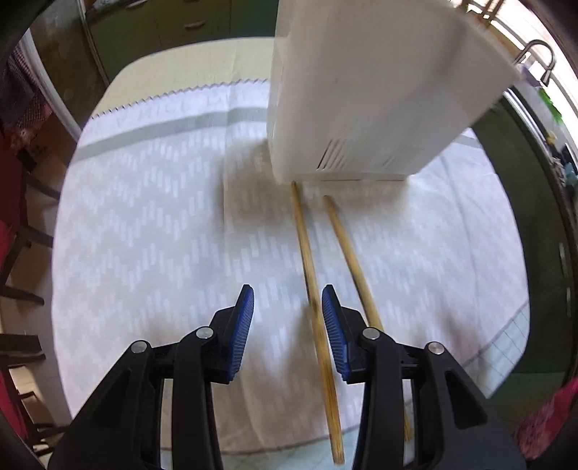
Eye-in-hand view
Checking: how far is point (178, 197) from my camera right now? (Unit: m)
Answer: 0.154
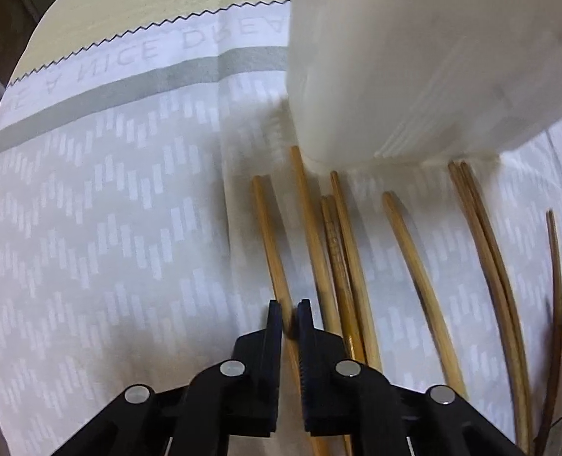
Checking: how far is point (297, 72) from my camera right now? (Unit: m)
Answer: 0.108
